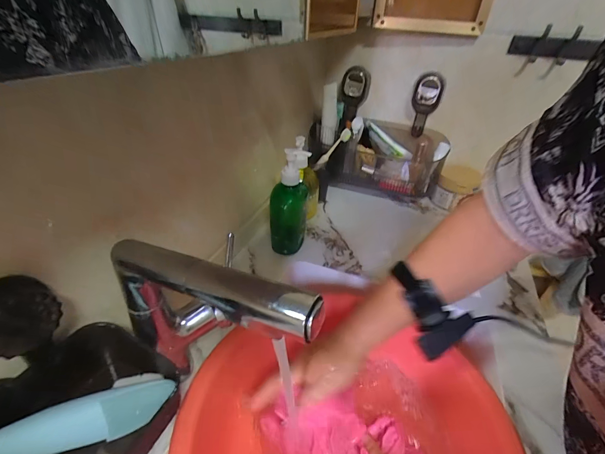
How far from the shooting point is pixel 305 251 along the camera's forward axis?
22.81 inches

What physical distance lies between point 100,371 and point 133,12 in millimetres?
950

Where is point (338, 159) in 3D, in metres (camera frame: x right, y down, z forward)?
(0.085, -0.161, 0.730)

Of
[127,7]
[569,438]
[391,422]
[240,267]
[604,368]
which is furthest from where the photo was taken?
[127,7]

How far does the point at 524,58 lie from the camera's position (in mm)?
582

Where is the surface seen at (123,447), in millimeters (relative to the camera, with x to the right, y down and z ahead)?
(-152, 188, 262)

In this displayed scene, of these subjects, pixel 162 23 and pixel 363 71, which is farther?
pixel 162 23

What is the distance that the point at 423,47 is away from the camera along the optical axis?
638 mm

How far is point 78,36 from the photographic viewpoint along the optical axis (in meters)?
0.34

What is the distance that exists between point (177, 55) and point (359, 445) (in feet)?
3.50

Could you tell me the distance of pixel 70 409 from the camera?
0.823ft

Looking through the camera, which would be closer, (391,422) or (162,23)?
(391,422)

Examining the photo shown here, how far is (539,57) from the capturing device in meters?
0.57

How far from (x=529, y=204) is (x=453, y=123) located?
1.630 feet

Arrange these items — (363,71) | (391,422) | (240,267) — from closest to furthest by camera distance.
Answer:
1. (391,422)
2. (240,267)
3. (363,71)

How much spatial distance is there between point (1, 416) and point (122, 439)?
0.322ft

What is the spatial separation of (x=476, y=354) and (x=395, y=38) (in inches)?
24.30

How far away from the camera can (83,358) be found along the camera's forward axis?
0.974 feet

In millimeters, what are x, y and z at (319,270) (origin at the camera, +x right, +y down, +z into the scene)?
(30, 77, 546)

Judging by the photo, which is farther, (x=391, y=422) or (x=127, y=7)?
(x=127, y=7)

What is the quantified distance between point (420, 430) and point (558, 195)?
333 mm

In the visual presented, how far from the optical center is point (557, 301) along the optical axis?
769 mm

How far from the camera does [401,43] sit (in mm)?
650
